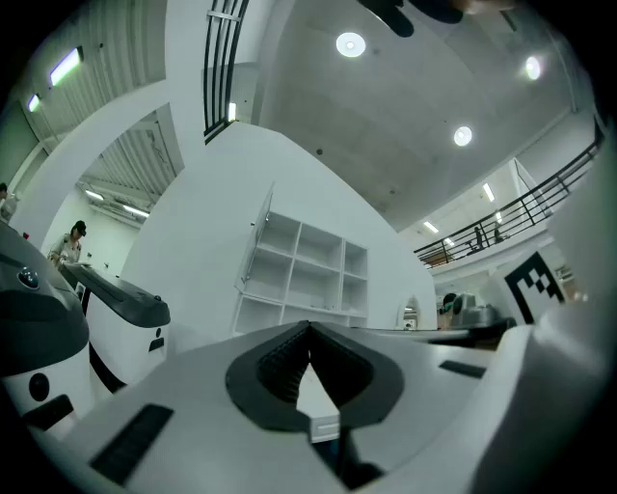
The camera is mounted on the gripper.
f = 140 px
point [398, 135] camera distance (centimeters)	340.9
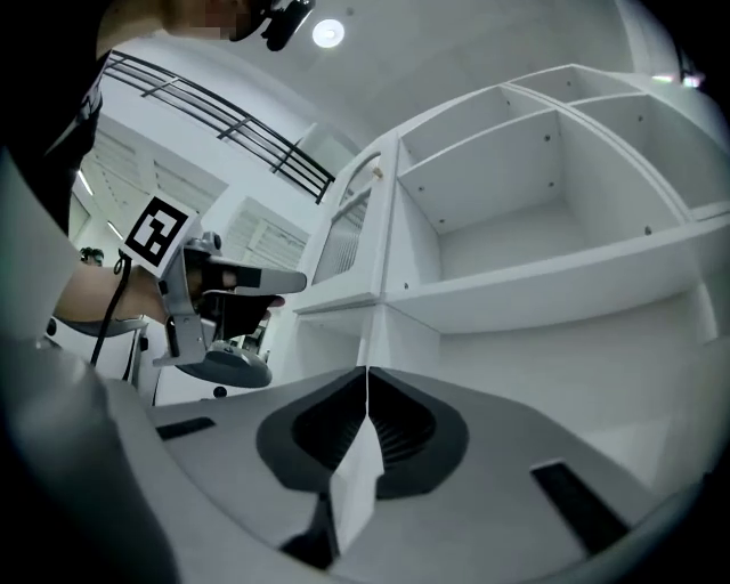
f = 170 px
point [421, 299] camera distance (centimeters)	21.5
